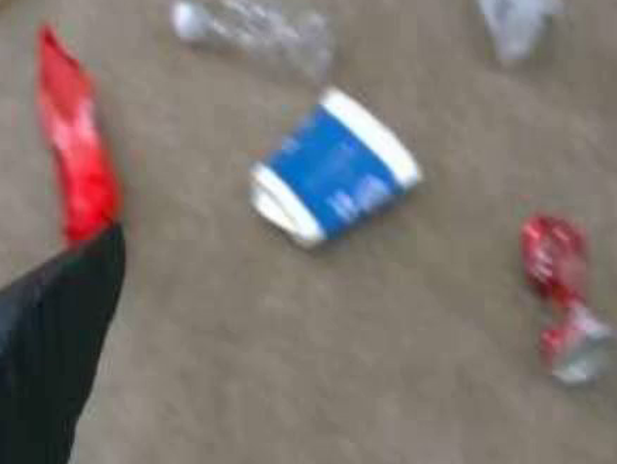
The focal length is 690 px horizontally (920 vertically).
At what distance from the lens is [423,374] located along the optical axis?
503 mm

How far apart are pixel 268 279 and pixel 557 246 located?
0.23m

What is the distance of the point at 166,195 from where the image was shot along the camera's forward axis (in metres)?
0.62

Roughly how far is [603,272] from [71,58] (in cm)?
51.3

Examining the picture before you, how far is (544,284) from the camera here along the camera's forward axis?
1.709 feet

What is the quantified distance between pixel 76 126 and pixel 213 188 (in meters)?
0.13

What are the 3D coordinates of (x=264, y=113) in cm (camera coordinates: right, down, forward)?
(-4.3, -8.8, 67.7)

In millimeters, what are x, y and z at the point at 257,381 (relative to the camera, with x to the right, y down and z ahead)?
(-38, 84, 509)

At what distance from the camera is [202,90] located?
27.63 inches

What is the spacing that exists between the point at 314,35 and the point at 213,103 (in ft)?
0.38

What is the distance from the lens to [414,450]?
47.0 centimetres

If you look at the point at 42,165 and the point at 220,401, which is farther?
the point at 42,165

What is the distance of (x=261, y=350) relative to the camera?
1.717 feet

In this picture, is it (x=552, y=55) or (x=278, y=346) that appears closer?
(x=278, y=346)

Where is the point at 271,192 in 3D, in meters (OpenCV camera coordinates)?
(-0.031, -0.025, 0.587)

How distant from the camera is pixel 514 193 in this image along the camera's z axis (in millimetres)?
599

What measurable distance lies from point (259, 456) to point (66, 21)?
486 millimetres

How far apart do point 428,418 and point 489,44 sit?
36.2 cm

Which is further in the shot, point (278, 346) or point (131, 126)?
point (131, 126)

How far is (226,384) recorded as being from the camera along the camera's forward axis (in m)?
0.51

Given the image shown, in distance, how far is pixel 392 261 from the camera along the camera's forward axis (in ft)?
1.85
